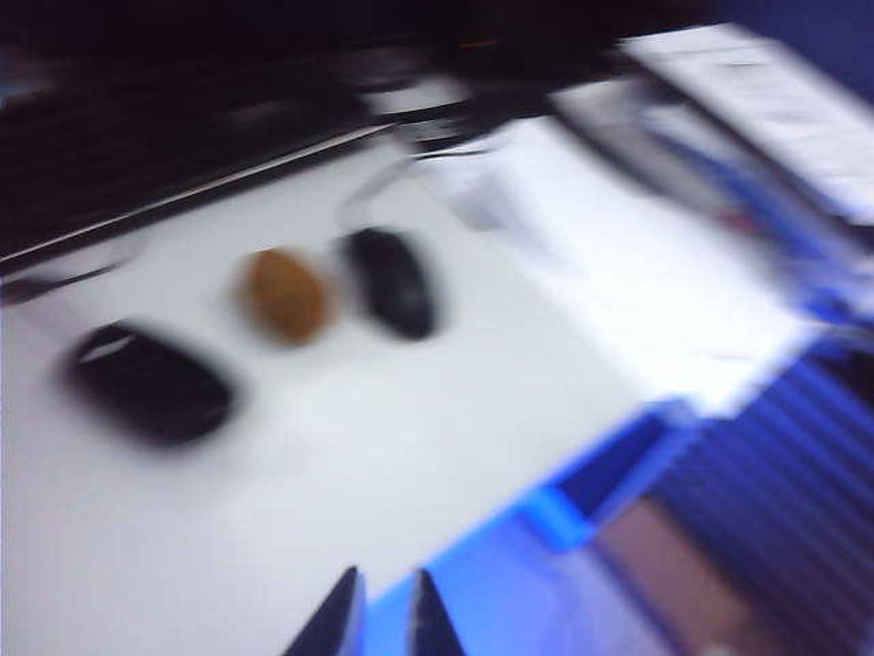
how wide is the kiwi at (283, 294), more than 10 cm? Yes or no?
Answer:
No
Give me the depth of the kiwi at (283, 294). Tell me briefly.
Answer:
In camera coordinates, the kiwi at (283, 294) has a depth of 40.8 cm.
